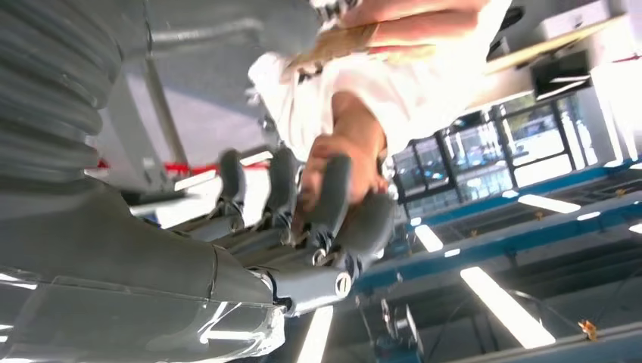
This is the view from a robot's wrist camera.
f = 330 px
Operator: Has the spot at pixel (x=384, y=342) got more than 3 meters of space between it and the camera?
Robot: no
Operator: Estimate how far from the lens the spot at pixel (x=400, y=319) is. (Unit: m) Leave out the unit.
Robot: 2.02
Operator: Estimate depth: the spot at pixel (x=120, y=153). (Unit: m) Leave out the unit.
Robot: 1.18
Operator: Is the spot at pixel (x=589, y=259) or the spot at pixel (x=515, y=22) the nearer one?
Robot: spot at pixel (x=515, y=22)
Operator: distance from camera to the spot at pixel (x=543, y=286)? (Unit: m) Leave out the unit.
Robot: 3.04
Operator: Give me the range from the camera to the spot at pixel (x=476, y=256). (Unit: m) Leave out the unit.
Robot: 3.54
